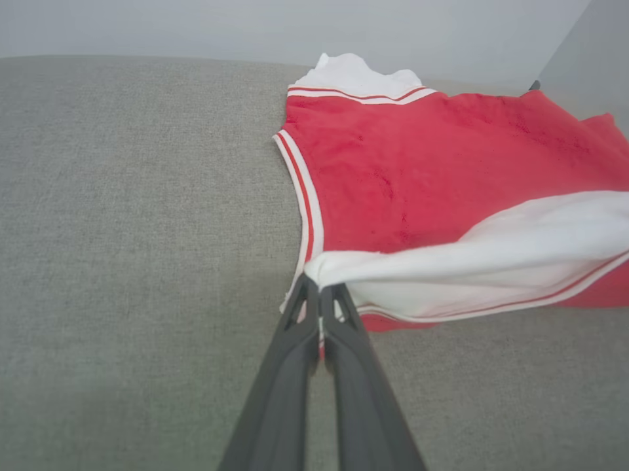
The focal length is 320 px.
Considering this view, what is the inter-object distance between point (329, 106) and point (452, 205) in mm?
148

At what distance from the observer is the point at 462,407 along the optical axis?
0.194m

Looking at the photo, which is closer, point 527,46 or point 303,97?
point 303,97

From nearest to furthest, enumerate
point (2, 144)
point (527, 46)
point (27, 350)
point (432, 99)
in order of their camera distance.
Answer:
point (27, 350), point (2, 144), point (432, 99), point (527, 46)

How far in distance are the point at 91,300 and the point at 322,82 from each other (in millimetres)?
277

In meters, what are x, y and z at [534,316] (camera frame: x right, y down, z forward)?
(0.161, 0.059, 0.227)

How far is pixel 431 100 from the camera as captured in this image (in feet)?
1.086

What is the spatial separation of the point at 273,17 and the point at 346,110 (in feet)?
0.884

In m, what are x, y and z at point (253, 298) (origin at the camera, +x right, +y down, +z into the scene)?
(-0.041, 0.042, 0.217)

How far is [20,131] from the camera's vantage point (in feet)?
0.867

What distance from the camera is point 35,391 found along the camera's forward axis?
179 millimetres

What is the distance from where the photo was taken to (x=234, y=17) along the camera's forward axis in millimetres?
457

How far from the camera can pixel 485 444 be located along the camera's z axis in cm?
18.7

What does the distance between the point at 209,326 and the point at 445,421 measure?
0.510 ft

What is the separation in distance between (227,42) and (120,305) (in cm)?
44.2

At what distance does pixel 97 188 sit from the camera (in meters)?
0.243

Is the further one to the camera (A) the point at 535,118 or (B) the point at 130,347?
(A) the point at 535,118

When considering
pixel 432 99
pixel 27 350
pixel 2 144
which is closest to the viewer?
pixel 27 350

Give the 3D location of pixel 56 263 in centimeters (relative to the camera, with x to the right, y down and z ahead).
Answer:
(-17.0, 1.9, 21.2)

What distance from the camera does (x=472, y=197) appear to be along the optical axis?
26.6cm

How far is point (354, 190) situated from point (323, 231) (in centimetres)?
4.6

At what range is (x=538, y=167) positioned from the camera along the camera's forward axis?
29.7cm

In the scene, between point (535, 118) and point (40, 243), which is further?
point (535, 118)
